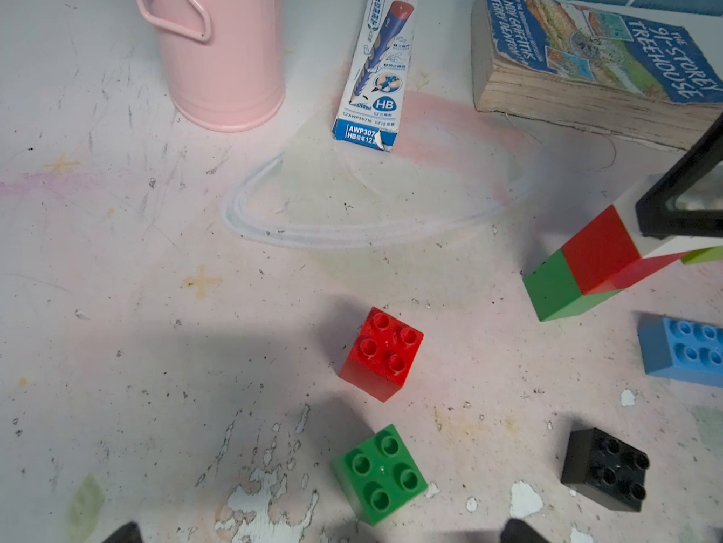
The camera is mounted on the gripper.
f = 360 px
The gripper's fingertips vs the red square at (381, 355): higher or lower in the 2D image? In the 2D image, the gripper's fingertips appear lower than the red square at (381, 355).
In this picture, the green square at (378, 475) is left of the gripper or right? It's right for the green square at (378, 475).
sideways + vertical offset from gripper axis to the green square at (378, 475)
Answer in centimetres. To line the gripper up with the green square at (378, 475) in its own frame, it should move 3 cm to the right and 5 cm down.
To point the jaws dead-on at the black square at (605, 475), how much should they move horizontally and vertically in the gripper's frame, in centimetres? The sideways and vertical offset from the gripper's axis to the black square at (605, 475) is 16 cm to the right and 7 cm down.
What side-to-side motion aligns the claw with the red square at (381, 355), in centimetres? For the red square at (381, 355): 3 cm to the right.
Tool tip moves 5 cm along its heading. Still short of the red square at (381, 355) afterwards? yes
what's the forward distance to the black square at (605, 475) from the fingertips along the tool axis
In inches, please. 3 in forward.
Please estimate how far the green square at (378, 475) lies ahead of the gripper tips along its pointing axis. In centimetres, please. 6 cm in the pointing direction.
